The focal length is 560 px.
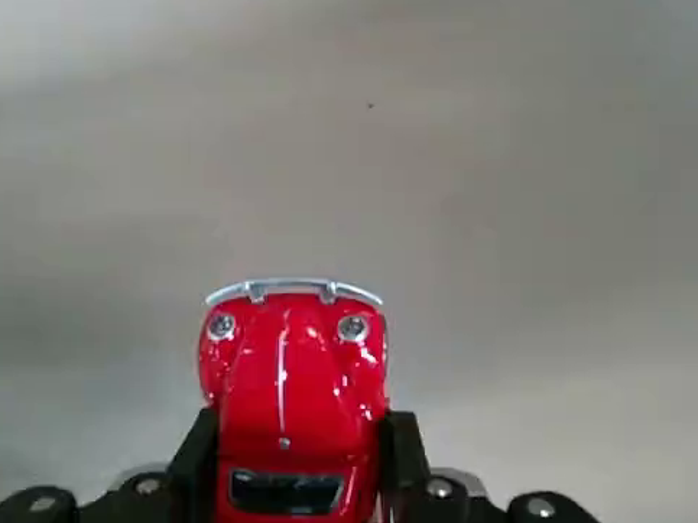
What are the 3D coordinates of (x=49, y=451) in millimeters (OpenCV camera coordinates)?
(-183, 117, 340)

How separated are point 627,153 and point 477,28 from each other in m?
0.082

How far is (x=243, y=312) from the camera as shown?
0.136 m

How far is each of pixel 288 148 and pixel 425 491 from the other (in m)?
0.160

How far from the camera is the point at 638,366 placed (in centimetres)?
28.6

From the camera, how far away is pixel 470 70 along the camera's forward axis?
21.4 centimetres

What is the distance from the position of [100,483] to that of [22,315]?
13.3 cm

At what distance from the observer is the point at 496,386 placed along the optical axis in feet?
0.974

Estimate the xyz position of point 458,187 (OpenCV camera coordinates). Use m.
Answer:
(0.047, -0.032, 0.239)

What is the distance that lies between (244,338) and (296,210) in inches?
4.80

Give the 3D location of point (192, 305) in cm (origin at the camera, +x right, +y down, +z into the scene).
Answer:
(-7.7, 2.2, 27.7)

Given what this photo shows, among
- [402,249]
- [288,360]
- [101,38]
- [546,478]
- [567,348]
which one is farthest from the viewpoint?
[546,478]

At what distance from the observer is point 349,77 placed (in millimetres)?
216

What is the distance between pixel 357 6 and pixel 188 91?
0.242ft

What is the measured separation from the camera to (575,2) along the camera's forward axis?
20.0 cm

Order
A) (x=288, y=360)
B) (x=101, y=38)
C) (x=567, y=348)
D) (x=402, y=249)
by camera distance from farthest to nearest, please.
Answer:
(x=567, y=348) → (x=402, y=249) → (x=101, y=38) → (x=288, y=360)

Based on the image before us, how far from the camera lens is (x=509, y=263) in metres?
0.258

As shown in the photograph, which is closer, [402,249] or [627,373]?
[402,249]

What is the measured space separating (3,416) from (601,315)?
1.102 feet

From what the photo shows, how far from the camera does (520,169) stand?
0.234 m

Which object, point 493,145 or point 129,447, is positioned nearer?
point 493,145

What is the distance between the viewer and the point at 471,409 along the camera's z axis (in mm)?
306

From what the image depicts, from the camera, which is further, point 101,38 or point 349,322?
point 101,38
